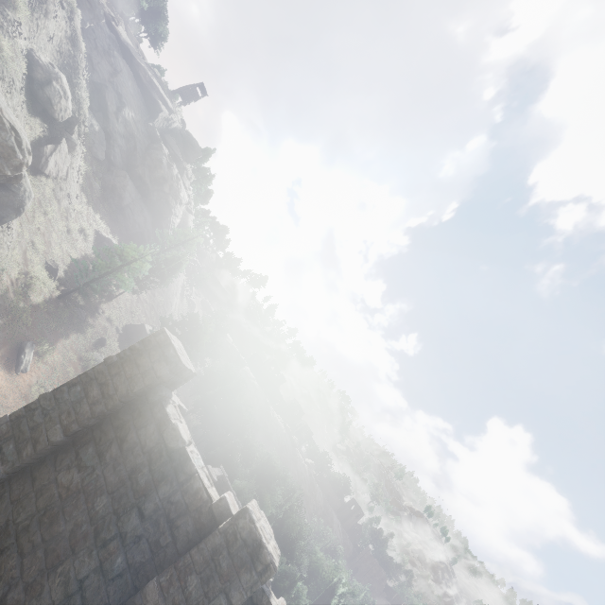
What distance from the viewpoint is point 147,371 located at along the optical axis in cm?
789

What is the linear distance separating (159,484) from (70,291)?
26.8 meters

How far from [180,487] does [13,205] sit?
72.9ft

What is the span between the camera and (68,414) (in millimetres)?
7371

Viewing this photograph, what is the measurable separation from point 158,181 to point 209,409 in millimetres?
40056

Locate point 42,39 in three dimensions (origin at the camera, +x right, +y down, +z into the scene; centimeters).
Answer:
(-2267, -2291, 2633)

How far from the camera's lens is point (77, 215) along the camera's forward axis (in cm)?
3522

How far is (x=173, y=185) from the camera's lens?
181 feet

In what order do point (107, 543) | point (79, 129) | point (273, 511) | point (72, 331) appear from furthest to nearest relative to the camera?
point (273, 511)
point (79, 129)
point (72, 331)
point (107, 543)

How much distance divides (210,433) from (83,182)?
119 feet

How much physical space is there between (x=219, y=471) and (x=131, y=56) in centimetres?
6857

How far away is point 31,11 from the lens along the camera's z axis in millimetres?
24594

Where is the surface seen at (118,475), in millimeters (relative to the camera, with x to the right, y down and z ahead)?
(-4309, 4043, 7090)

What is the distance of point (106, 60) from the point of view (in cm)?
4847

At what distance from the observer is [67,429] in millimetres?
7211

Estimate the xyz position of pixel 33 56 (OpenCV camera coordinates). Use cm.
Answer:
(-2175, -1992, 2447)

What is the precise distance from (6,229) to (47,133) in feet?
48.0

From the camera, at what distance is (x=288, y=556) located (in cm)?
4372

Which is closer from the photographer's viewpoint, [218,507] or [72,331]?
[218,507]

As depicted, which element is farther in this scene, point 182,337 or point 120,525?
point 182,337

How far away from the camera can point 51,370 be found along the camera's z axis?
922 inches

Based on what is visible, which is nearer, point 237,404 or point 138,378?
point 138,378

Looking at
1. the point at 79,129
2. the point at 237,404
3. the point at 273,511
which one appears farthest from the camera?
the point at 237,404
